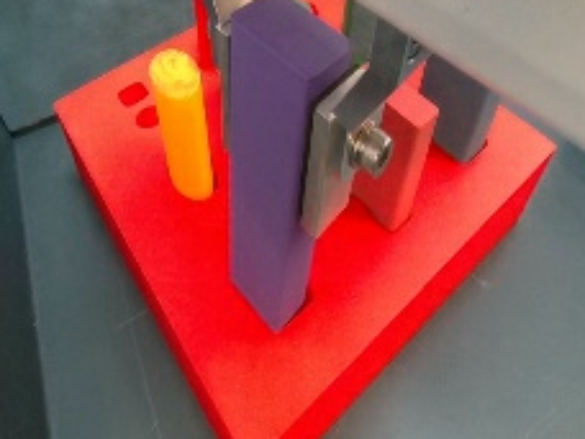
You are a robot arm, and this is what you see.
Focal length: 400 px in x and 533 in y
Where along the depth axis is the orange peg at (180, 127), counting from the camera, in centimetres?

Roughly 19.7 cm from the viewpoint.

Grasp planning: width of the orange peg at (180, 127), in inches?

1.0 in wide.

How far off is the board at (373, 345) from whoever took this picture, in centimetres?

Close to 18.7 cm.

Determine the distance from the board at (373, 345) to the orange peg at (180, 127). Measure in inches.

They're about 4.8 in apart.

